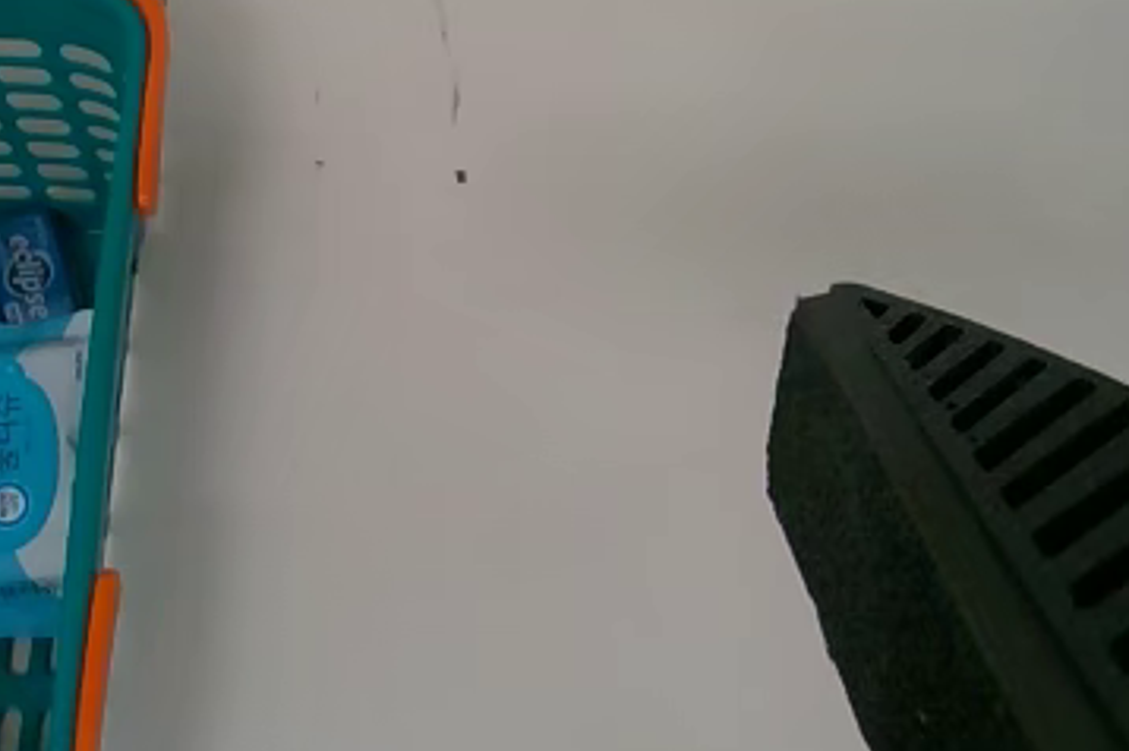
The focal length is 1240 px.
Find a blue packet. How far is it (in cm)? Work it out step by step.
Position in the image: (7, 383)
Edge pixels: (3, 636), (8, 327)
Size in pixels = sqrt((8 - 3)^2 + (636 - 327)^2) = 309 px
True size: about 13.7 cm
Distance from the camera = focal length * true size / size in pixels = 1240 * 13.7 / 309 = 55.0 cm
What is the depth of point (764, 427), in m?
0.455
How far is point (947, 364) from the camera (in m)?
0.098
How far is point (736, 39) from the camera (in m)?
0.533
